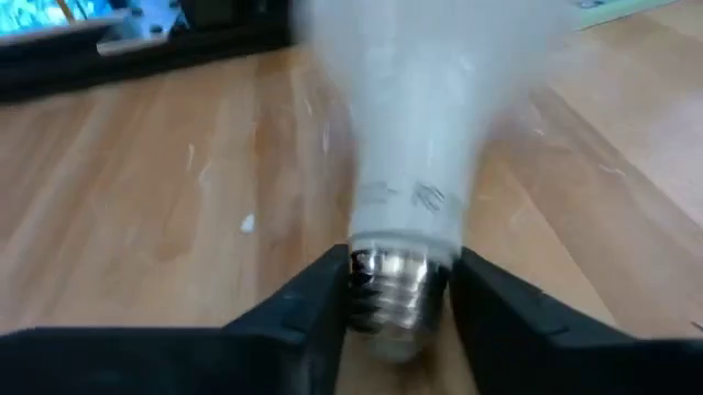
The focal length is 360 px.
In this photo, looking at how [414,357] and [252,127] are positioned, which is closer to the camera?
[414,357]

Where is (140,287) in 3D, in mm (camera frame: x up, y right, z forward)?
(-33, -77, 129)

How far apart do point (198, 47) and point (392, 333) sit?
242mm

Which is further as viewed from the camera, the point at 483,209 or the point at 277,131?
the point at 277,131

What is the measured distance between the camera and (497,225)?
0.405 feet

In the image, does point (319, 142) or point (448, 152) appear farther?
point (319, 142)

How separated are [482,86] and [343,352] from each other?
8.9 cm

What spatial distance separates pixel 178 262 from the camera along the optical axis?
0.441 feet

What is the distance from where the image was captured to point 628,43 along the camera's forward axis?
7.53 inches

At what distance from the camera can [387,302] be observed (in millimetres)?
89

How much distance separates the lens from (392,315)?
89 millimetres

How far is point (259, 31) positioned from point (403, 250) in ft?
0.703

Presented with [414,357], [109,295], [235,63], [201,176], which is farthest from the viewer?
[235,63]

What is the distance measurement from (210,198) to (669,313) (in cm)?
16.4

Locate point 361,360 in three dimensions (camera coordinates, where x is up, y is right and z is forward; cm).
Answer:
(-4.5, 0.3, 9.9)

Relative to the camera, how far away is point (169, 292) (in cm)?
12.6

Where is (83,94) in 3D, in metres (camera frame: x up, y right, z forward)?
(0.073, -0.190, 0.253)

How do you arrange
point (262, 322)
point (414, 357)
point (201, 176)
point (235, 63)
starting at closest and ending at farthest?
point (262, 322) < point (414, 357) < point (201, 176) < point (235, 63)

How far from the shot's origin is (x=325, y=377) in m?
0.075

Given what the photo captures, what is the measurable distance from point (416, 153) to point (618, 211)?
0.254 ft

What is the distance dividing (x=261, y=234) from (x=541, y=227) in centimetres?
10.1

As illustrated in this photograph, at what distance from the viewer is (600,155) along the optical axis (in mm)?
138

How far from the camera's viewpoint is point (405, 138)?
0.101m
